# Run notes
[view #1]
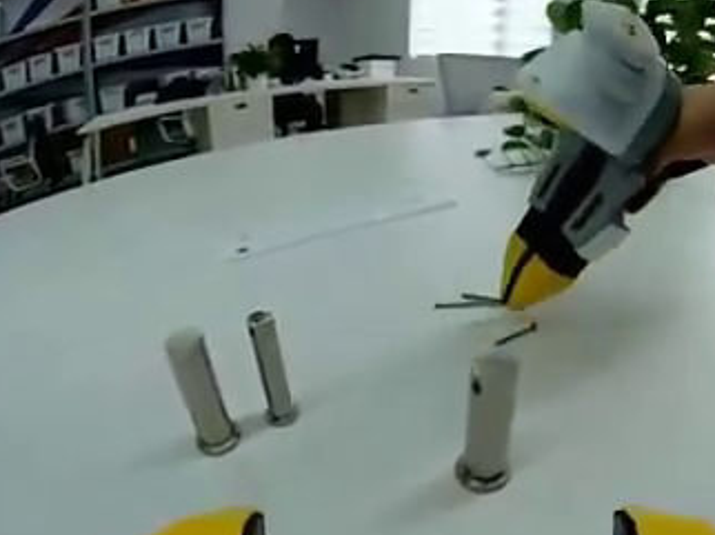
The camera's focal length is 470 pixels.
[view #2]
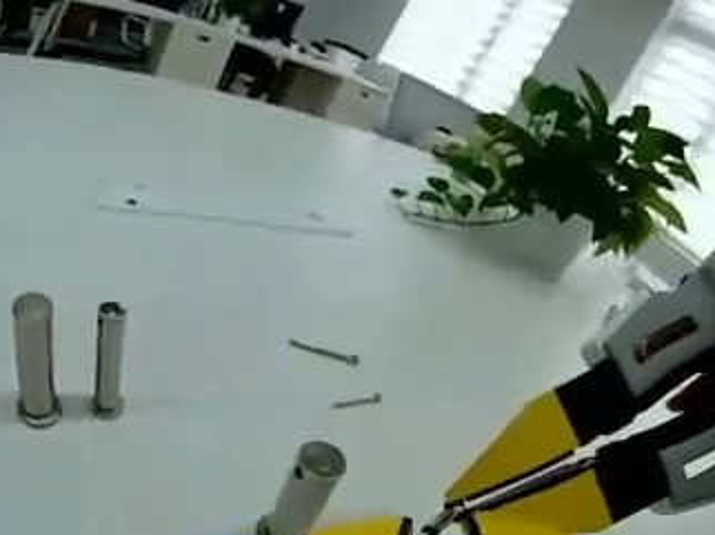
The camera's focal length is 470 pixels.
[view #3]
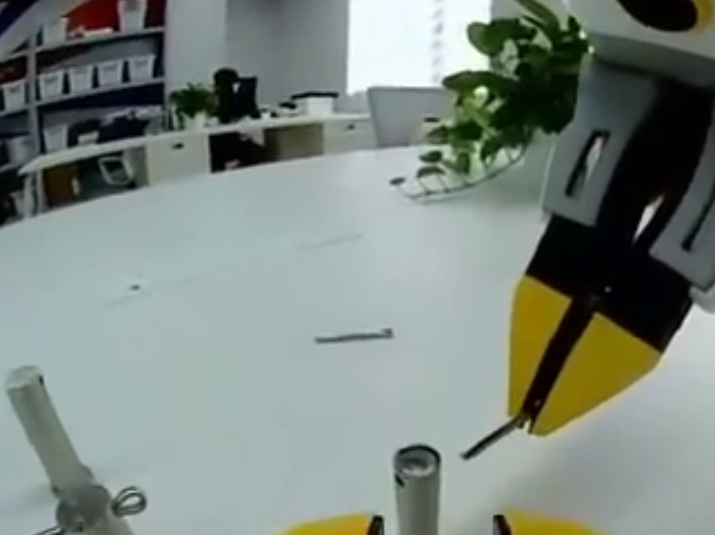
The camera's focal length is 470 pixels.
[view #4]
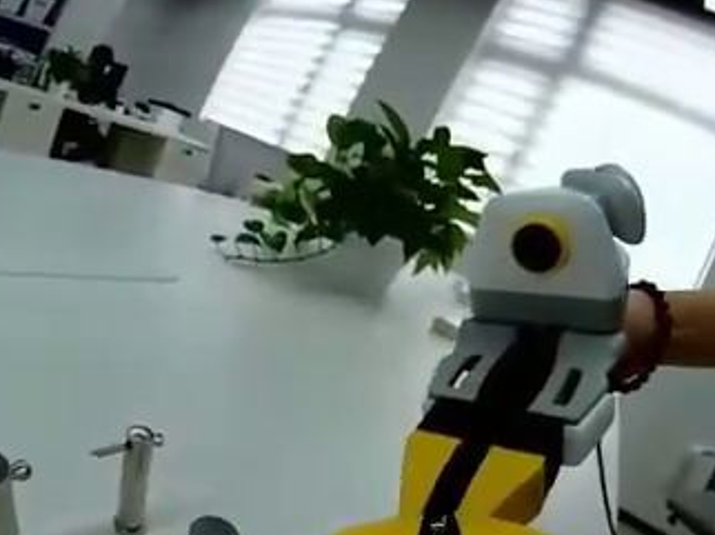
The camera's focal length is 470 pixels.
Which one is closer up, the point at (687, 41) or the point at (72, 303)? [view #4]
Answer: point at (72, 303)
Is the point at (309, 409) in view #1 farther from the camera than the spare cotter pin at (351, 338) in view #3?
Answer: no
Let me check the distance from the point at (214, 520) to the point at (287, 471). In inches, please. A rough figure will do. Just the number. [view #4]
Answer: 6
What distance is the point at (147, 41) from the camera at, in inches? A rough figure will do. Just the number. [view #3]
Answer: 173
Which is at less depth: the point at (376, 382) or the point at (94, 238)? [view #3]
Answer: point at (376, 382)
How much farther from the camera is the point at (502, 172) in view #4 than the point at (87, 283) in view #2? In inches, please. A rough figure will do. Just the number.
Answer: 88
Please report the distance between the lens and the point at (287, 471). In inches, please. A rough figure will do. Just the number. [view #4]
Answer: 12
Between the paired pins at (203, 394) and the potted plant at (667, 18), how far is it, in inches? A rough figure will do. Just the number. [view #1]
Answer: 34
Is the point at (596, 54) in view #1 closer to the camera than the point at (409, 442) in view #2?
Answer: yes
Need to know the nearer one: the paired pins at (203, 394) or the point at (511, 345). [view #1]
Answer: paired pins at (203, 394)
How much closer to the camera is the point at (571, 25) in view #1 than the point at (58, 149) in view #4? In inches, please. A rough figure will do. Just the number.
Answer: 99
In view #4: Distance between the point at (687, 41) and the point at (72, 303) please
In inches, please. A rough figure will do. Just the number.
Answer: 117
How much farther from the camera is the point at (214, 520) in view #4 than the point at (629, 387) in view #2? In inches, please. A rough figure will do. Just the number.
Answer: 1
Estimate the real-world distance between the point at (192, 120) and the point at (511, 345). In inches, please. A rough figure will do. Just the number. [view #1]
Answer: 156
